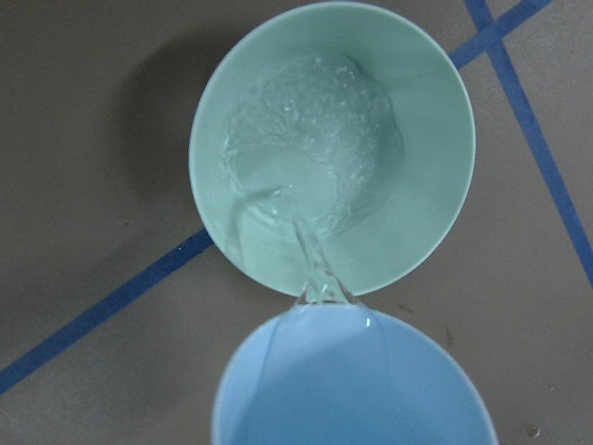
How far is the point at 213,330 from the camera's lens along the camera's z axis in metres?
0.227

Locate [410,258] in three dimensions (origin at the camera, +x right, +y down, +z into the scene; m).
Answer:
(0.052, 0.017, 0.196)

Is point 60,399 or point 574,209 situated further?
point 574,209

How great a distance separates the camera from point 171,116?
0.197 m

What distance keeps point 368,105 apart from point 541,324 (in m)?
0.184

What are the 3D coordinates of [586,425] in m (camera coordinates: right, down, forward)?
(0.208, 0.147, 0.305)

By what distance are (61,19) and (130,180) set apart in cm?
7.2

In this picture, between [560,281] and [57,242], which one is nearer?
[57,242]

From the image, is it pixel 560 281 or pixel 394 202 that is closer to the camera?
pixel 394 202

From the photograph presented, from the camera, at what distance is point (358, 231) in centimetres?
21.5

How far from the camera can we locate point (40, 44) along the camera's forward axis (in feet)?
0.588

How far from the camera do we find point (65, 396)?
220 mm

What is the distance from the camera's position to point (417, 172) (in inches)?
8.10

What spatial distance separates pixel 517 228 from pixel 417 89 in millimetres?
115

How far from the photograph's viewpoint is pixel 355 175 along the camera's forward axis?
0.217 meters

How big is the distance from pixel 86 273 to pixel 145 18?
0.121m

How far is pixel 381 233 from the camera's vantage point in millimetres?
209
